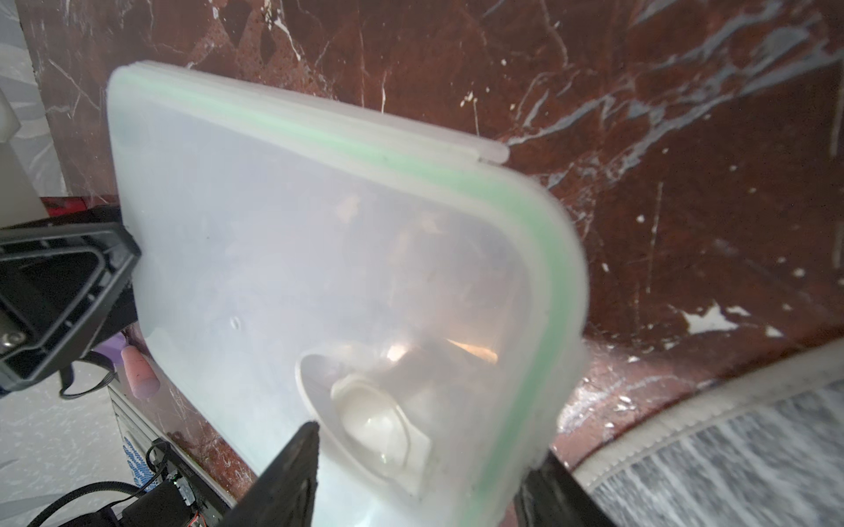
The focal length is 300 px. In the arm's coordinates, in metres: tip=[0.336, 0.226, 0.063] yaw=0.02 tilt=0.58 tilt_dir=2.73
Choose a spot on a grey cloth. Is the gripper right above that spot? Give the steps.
Grey cloth: pixel (757, 471)
Where the gripper would land: (476, 351)
Error right in the picture ≈ 0.095 m
Error up in the picture ≈ -0.007 m
Picture right, in the arm's axes = (cos(yaw), sin(yaw)) = (cos(0.02), sin(0.02)) = (1.000, 0.020)
Picture up, in the arm's axes = (-sin(yaw), cos(yaw)) = (-0.020, 1.000)
Move = error right * picture right + error up * picture up = 0.095 * (1.000, 0.020) + (-0.007) * (-0.020, 1.000) = (0.095, -0.005) m
Target = tip + move = (0.336, 0.226) + (0.095, -0.005) = (0.431, 0.221) m
Length of the move = sqrt(0.095^2 + (-0.005)^2) = 0.095 m
Lined up (within 0.02 m)? 0.095 >= 0.02, so no
